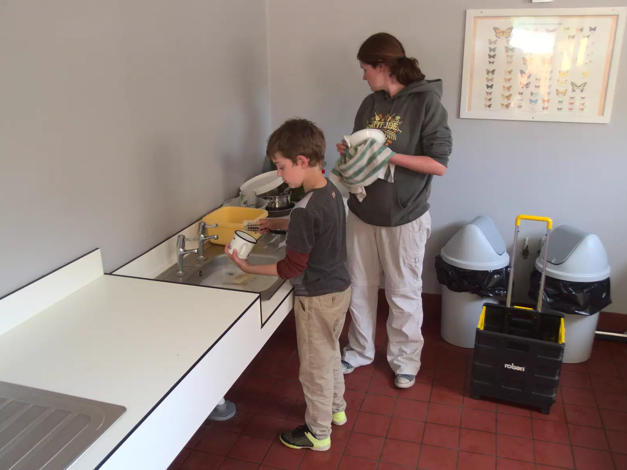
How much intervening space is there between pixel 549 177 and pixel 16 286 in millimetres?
2405

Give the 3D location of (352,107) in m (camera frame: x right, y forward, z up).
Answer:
(0.22, 2.79, 0.71)

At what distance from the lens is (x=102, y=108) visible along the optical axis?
1611mm

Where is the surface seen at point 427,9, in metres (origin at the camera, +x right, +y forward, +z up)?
(0.57, 2.52, 1.13)

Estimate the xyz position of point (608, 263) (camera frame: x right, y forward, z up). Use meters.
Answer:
(1.51, 2.57, -0.15)

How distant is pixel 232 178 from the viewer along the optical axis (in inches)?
100

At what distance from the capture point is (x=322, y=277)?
1.77m

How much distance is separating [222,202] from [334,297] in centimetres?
92

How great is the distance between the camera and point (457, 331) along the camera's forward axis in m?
2.67

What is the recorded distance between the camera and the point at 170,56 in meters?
1.96

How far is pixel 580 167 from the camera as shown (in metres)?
2.53

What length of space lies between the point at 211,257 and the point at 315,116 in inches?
46.8

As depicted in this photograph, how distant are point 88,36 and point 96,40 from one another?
3cm

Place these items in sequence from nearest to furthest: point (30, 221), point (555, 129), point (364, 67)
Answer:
point (30, 221), point (364, 67), point (555, 129)

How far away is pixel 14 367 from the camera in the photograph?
1216 mm

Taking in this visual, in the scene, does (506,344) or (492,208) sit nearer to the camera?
(506,344)

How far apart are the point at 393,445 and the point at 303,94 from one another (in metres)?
1.88

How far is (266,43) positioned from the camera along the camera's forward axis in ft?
9.24

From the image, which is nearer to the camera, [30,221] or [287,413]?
[30,221]

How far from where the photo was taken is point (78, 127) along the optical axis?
1525 millimetres

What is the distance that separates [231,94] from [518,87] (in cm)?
142

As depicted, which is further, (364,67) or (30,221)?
(364,67)

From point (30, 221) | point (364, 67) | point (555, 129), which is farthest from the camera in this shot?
point (555, 129)
